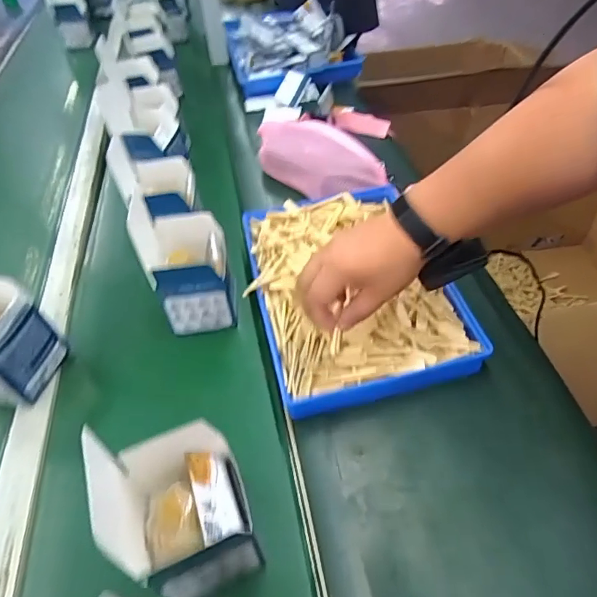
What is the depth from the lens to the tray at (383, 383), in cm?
61.4
